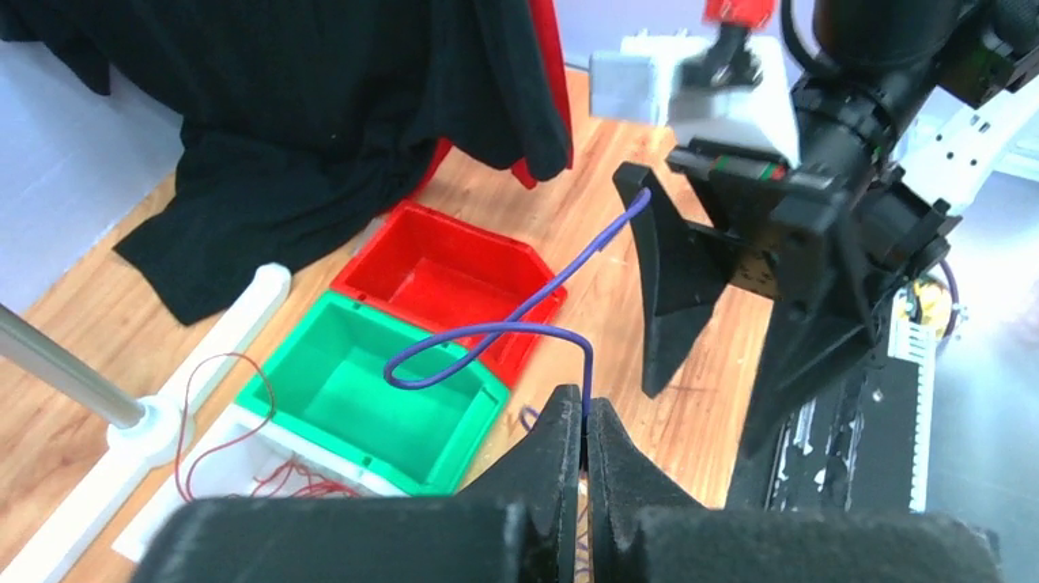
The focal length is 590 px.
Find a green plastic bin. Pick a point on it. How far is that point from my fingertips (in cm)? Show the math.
Where the fingertips would meet: at (584, 405), depth ≈ 14.9 cm
Green plastic bin: at (405, 434), depth ≈ 52.7 cm
Ahead = object depth − fingertip depth = 52.7 − 14.9 = 37.8 cm
Right of the fingertips ≈ -16.2 cm
Down from the fingertips ≈ 7.3 cm
Straight-line distance = √(ahead² + right² + down²) = √(37.8² + (-16.2)² + 7.3²) = 41.8 cm
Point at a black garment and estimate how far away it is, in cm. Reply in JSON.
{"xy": [318, 89], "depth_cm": 52.2}
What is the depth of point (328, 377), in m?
0.549
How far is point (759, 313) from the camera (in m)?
0.614
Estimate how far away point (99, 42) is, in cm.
52.1
